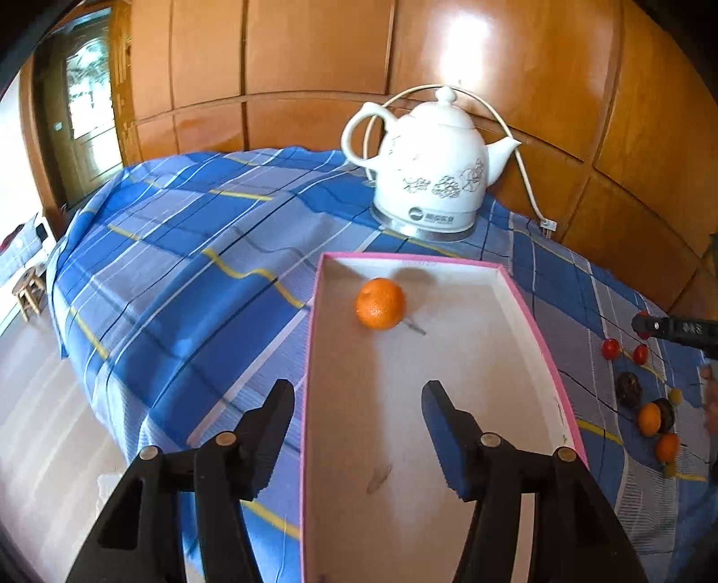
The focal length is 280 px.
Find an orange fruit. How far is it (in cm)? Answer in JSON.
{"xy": [380, 304], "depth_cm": 20.9}
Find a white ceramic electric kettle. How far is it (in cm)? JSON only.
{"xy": [435, 167], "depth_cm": 27.3}
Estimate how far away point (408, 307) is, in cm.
25.0
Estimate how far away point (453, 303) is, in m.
0.258
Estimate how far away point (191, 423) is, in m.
0.157
